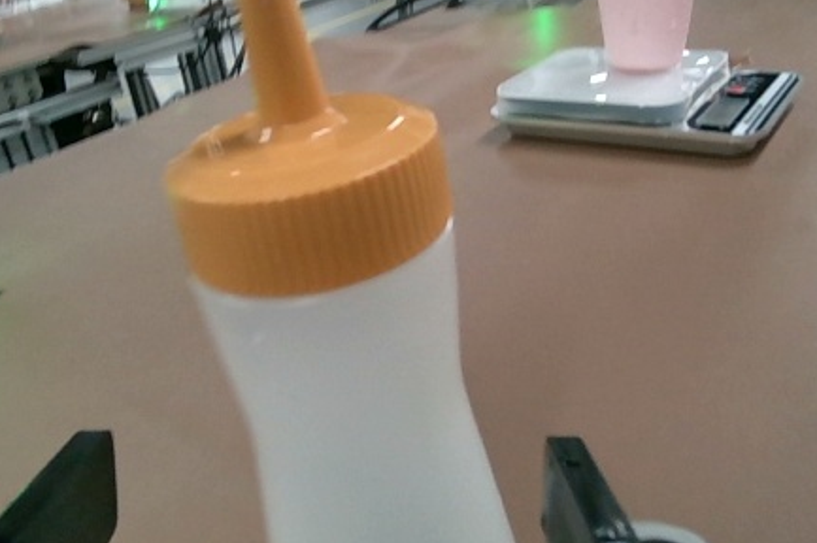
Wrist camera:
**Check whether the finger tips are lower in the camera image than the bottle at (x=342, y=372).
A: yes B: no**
A: yes

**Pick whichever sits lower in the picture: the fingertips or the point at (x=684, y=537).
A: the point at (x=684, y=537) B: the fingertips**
A: the point at (x=684, y=537)

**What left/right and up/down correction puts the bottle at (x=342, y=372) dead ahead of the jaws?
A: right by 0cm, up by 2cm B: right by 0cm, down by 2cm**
A: right by 0cm, up by 2cm

